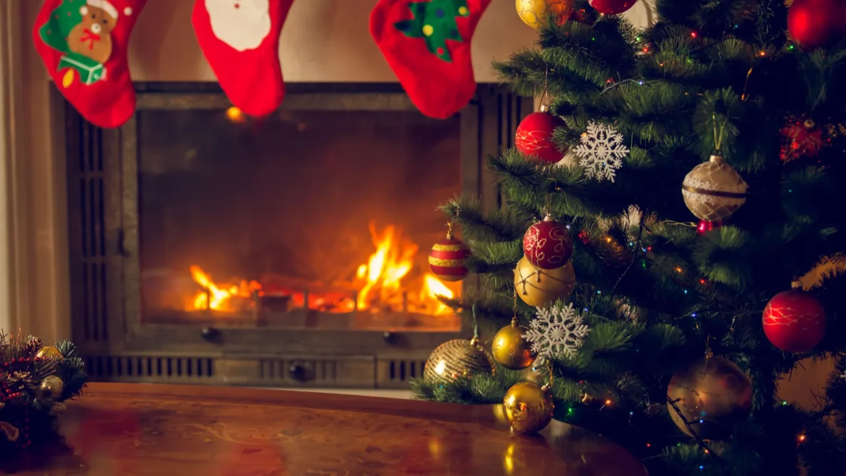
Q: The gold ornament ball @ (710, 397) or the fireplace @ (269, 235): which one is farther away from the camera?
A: The fireplace.
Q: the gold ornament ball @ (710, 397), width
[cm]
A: Probably around 10.1 centimetres.
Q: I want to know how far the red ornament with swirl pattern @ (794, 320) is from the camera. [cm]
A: Close to 144.8 centimetres.
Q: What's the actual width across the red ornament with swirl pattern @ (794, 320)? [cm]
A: Around 7.3 centimetres across.
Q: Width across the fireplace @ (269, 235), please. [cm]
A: Something like 88.2 centimetres.
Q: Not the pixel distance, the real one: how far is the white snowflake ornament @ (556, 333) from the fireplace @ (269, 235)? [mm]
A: About 1175 millimetres.
